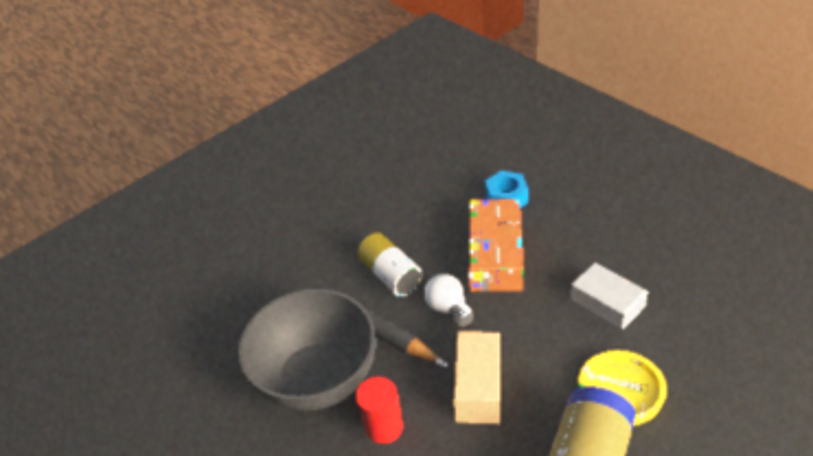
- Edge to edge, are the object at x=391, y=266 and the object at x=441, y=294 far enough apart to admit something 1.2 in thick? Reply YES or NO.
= NO
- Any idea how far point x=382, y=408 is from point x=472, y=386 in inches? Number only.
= 3.0
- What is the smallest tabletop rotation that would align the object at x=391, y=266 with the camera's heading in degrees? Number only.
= 32
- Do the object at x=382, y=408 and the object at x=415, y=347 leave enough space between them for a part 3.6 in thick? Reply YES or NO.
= NO
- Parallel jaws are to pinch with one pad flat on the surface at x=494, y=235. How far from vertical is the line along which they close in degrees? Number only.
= 0
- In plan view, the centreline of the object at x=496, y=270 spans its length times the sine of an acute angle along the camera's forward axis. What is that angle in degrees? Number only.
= 87
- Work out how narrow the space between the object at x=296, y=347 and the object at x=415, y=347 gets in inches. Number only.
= 0.6
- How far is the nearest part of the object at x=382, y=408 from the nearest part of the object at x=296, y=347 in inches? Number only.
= 0.3
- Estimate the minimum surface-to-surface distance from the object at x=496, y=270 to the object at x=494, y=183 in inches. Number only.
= 0.5
